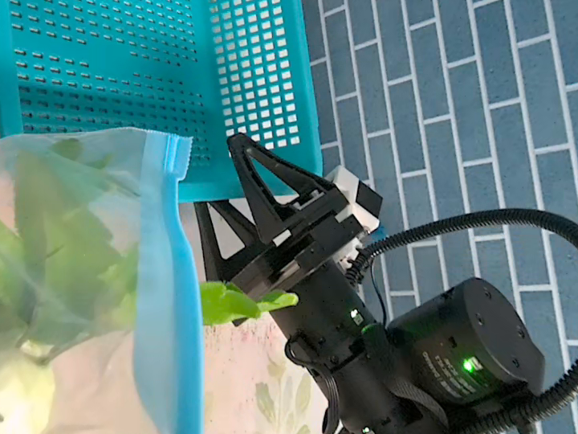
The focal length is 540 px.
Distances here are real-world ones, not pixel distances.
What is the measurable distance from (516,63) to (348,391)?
0.53 m

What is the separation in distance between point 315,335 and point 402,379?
5.7cm

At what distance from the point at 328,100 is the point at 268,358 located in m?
0.40

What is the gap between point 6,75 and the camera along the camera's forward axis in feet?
0.85

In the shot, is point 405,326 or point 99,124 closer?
point 405,326

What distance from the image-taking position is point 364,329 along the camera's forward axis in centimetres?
35.3

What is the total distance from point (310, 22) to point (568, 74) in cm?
36.0

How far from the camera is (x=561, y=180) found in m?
0.72

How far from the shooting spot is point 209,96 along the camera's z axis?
576mm

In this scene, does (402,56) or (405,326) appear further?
(402,56)

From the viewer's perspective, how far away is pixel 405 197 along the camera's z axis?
0.81 meters

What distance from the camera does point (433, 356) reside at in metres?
0.32

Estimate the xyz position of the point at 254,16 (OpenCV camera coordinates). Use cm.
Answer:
(-4.1, -19.7, 56.1)

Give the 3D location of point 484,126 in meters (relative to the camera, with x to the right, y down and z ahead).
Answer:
(0.245, -0.111, 0.755)

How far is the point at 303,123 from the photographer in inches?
21.60

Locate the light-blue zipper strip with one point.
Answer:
(168, 297)

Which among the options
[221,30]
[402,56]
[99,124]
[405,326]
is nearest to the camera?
[405,326]

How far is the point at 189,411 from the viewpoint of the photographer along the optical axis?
6.9 cm
